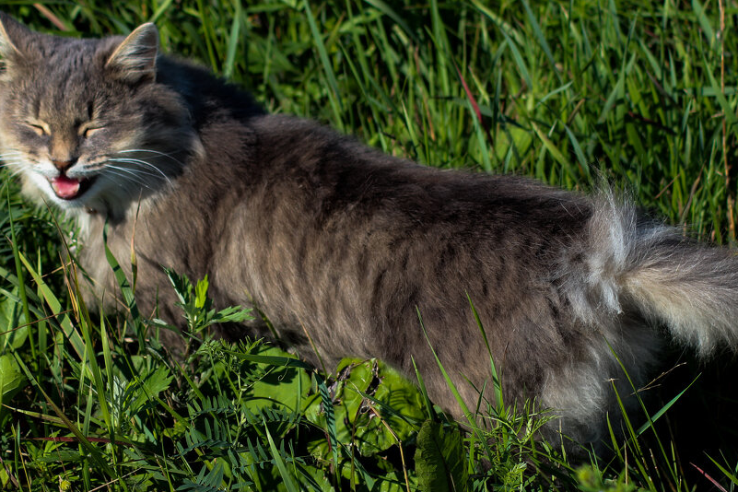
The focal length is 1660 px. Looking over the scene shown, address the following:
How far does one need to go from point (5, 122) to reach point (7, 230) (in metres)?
0.39

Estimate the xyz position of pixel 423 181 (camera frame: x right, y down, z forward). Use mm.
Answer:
(160, -191, 4870)

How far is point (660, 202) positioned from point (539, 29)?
92 cm

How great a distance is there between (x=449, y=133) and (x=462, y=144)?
14 cm

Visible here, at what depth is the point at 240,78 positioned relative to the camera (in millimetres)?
7329

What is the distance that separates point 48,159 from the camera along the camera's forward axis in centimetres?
533

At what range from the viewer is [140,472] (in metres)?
4.44

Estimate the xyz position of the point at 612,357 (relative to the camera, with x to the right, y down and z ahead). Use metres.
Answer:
(0.64, 0.29, 4.36)

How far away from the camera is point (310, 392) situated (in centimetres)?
459

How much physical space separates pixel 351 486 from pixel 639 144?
2564 millimetres

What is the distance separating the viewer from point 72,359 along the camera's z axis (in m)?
4.95

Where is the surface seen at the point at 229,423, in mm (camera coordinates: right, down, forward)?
(-390, 497, 4648)

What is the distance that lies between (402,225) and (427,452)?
0.95 meters

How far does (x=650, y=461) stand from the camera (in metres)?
5.09

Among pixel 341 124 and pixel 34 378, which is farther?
pixel 341 124

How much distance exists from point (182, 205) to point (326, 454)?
1.26 meters

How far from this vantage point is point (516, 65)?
7.07 meters

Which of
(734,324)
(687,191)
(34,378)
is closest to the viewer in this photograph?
(734,324)

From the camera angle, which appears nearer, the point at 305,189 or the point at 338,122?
the point at 305,189

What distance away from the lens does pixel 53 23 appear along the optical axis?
7514 millimetres

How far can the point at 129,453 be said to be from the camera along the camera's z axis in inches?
170

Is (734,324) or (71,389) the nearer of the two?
(734,324)

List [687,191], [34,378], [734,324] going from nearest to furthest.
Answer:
1. [734,324]
2. [34,378]
3. [687,191]
